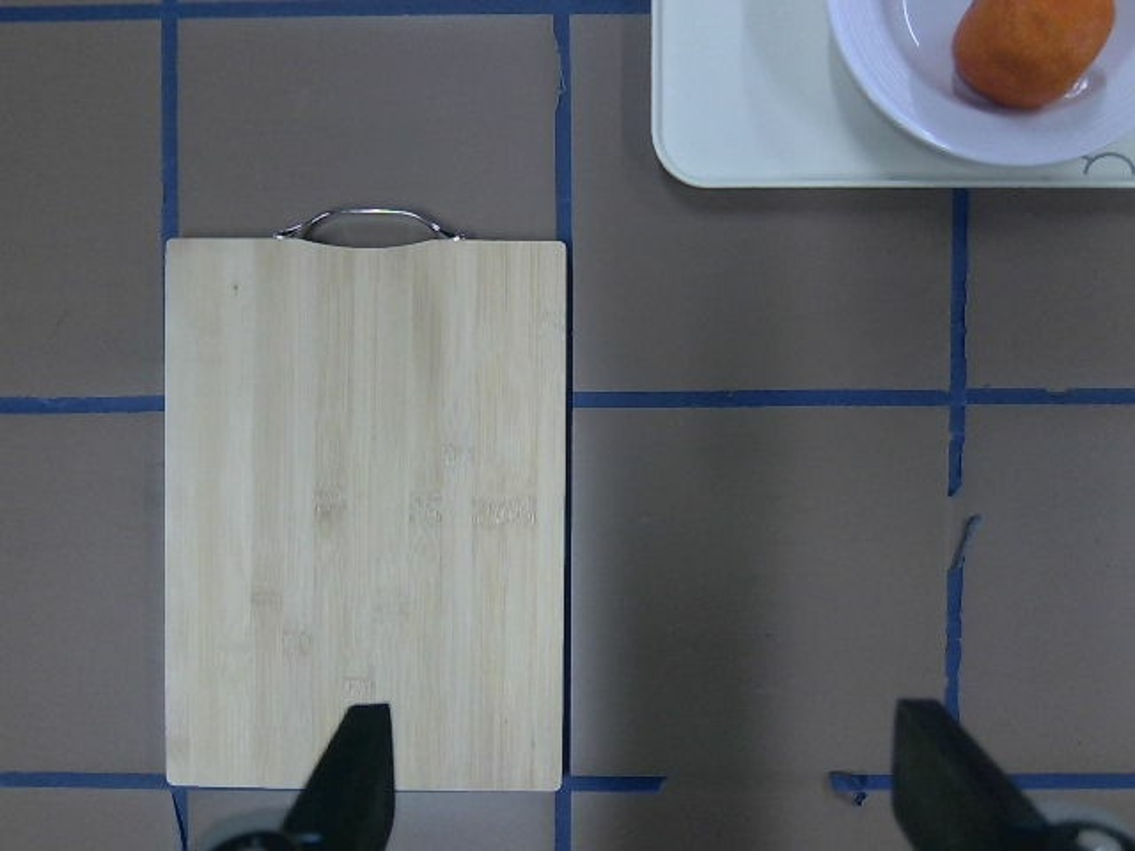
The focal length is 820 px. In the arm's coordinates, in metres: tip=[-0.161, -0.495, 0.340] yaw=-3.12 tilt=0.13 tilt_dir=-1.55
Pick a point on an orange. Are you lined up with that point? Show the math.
Orange: at (1022, 52)
Spot straight below the gripper: (598, 533)
Gap right in the picture ≈ 0.231 m
Gap up in the picture ≈ 0.260 m
Picture right, in the arm's axes = (cos(yaw), sin(yaw)) = (cos(-3.12), sin(-3.12)) = (-1.000, -0.022)
Picture up, in the arm's axes = (-sin(yaw), cos(yaw)) = (0.022, -1.000)
Move = gap right × picture right + gap up × picture up = 0.231 × (-1.000, -0.022) + 0.260 × (0.022, -1.000) = (-0.225, -0.265) m
Target = tip + move = (-0.161, -0.495) + (-0.225, -0.265) = (-0.386, -0.760) m
Distance to move = √((-0.225)² + (-0.265)²) = 0.348 m
Lined up (within 0.02 m)? 0.348 ≥ 0.02, so no
